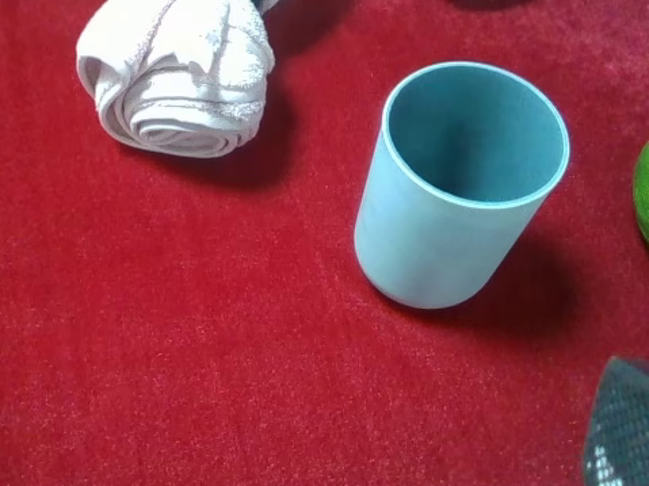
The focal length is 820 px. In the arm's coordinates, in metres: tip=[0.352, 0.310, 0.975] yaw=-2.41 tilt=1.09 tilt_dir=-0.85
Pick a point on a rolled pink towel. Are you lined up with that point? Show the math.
Rolled pink towel: pixel (190, 56)
Where the gripper would land if lowered vertically: below the image
Error right in the image: about -0.014 m
Error up in the image: about 0.224 m
Image right, in the arm's axes = (cos(yaw), sin(yaw)) = (cos(-2.41), sin(-2.41)) = (-0.744, -0.668)
Image up, in the arm's axes = (-sin(yaw), cos(yaw)) = (0.668, -0.744)
Move = error right * image right + error up * image up = -0.014 * (-0.744, -0.668) + 0.224 * (0.668, -0.744) = (0.160, -0.157) m
Target = tip + move = (0.352, 0.310) + (0.160, -0.157) = (0.512, 0.153) m
Distance to move = sqrt(0.160^2 + (-0.157)^2) = 0.224 m
Lined up (within 0.02 m)? 0.224 >= 0.02, so no
